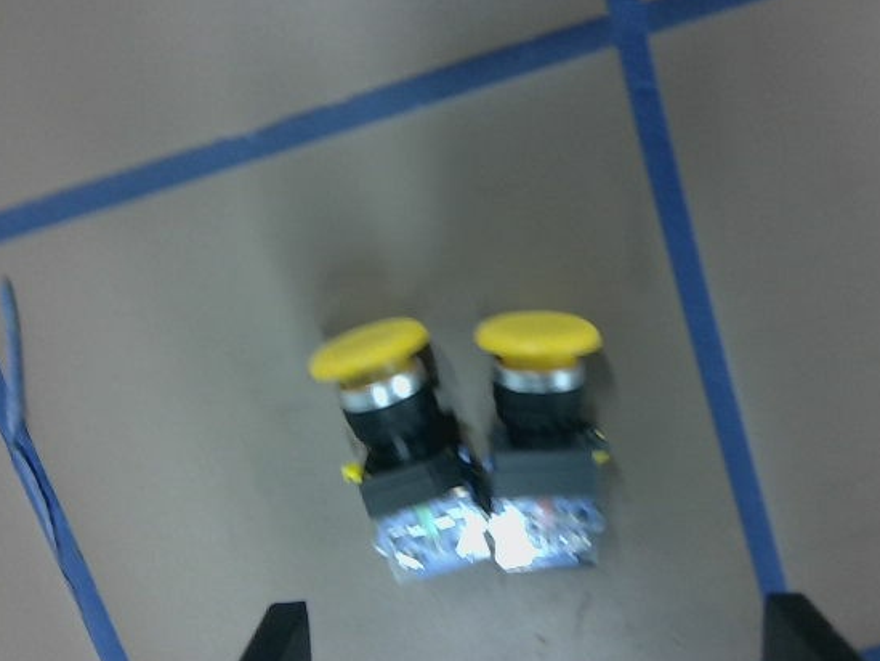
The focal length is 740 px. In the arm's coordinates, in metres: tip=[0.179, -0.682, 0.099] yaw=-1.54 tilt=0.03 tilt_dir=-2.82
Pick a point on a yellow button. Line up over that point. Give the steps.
Yellow button: at (537, 340)
Where the gripper would land: (510, 492)
Offset right in the picture ≈ 0.009 m
Offset up in the picture ≈ 0.049 m
Picture right, in the arm's axes = (cos(yaw), sin(yaw)) = (cos(-1.54), sin(-1.54)) = (0.031, -1.000)
Picture up, in the arm's axes = (-sin(yaw), cos(yaw)) = (1.000, 0.031)
Move = offset right * picture right + offset up * picture up = 0.009 * (0.031, -1.000) + 0.049 * (1.000, 0.031) = (0.049, -0.007) m
Target = tip + move = (0.179, -0.682) + (0.049, -0.007) = (0.228, -0.689) m
Length of the move = sqrt(0.049^2 + (-0.007)^2) = 0.049 m
Lined up before the move (within 0.02 m)? 0.049 >= 0.02, so no
